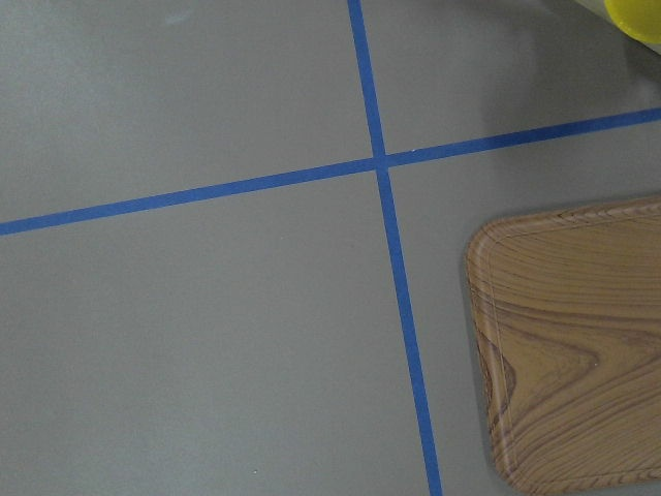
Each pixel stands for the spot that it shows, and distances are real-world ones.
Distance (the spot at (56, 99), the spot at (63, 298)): 6.4 inches
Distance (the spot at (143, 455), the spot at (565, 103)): 17.4 inches
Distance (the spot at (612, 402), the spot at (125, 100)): 17.6 inches
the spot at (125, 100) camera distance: 15.3 inches
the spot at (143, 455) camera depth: 15.5 inches
